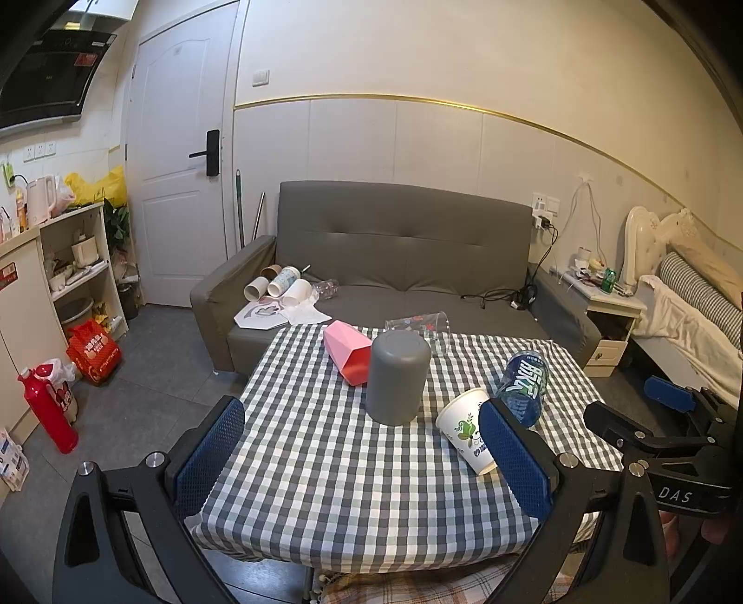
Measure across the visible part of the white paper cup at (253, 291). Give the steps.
True size ≈ 11.4 cm
Endpoints: (245, 298), (268, 280)
Apparent size = sqrt((268 - 245)^2 + (298 - 280)^2) = 29 px
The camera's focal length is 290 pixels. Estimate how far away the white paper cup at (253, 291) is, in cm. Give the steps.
Distance from the camera = focal length * true size / apparent size = 290 * 11.4 / 29 = 114.0 cm
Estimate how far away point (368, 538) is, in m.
0.202
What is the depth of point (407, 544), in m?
0.196
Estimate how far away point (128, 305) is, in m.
1.435
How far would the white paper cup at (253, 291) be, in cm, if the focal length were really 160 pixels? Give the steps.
Distance from the camera = focal length * true size / apparent size = 160 * 11.4 / 29 = 62.9 cm
